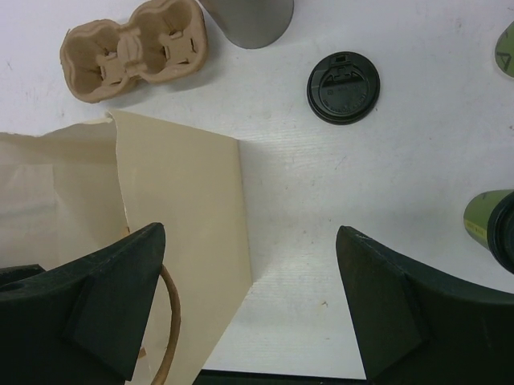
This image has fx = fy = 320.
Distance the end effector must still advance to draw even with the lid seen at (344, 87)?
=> 26.8 cm
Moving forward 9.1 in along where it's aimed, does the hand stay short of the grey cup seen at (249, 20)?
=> yes
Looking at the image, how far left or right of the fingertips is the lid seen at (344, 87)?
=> 11.3 cm to the right
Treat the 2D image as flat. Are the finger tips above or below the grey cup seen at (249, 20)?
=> below
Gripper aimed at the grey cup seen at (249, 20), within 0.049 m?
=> yes
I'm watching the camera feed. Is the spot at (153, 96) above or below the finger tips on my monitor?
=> above
